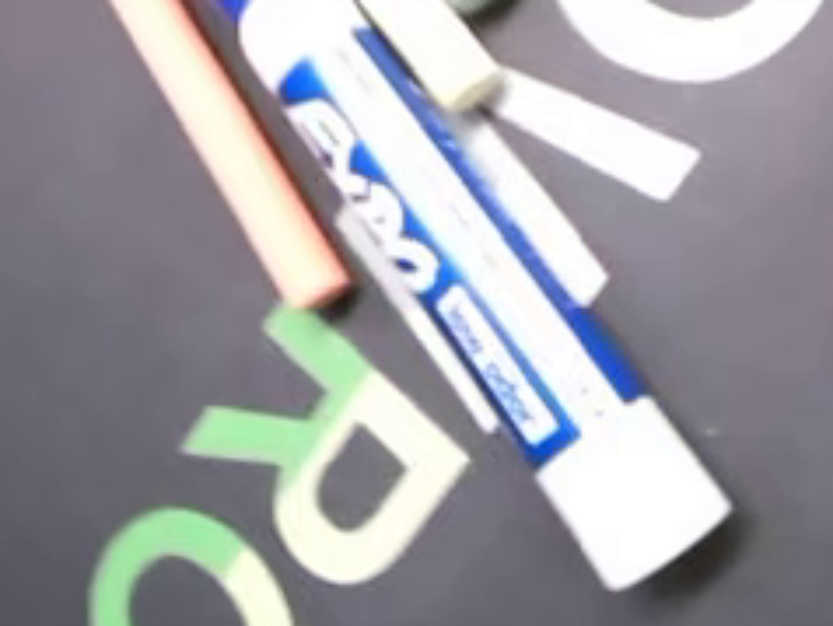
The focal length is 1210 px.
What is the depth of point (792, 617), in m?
0.157
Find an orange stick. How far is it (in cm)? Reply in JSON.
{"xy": [225, 131], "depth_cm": 18.1}
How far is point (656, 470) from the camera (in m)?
0.147
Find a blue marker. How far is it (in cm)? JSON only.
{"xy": [628, 487], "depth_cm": 14.6}
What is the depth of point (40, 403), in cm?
20.9
